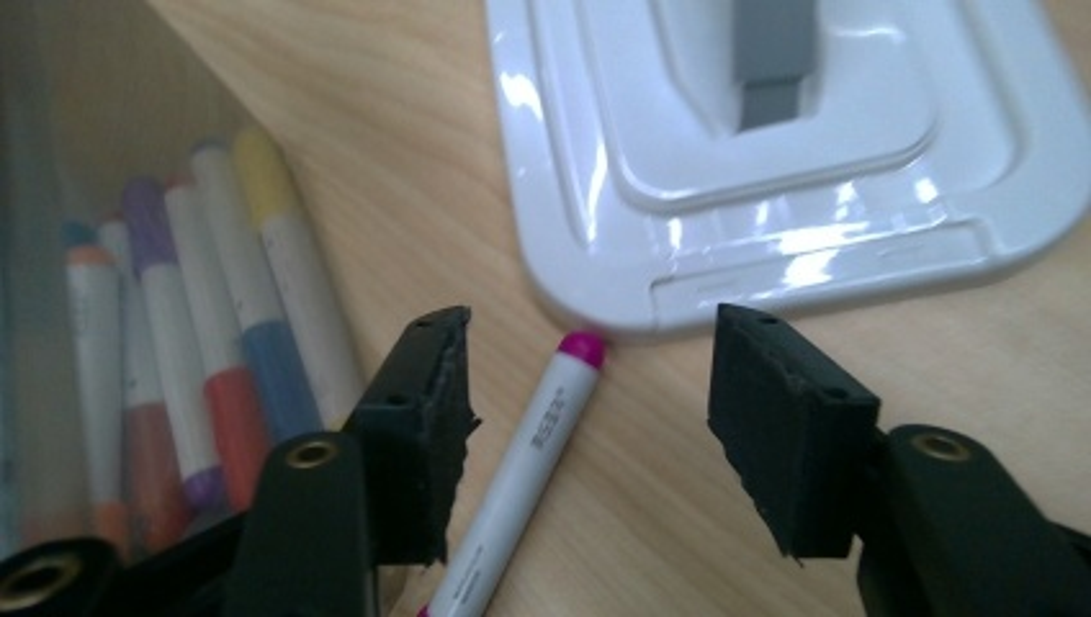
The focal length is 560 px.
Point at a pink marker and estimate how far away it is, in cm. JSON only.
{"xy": [569, 379], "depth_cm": 16.3}
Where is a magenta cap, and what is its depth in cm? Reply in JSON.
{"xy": [580, 343], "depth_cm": 16.8}
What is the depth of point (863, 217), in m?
0.17
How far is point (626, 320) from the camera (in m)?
0.17
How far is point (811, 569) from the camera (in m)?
0.15
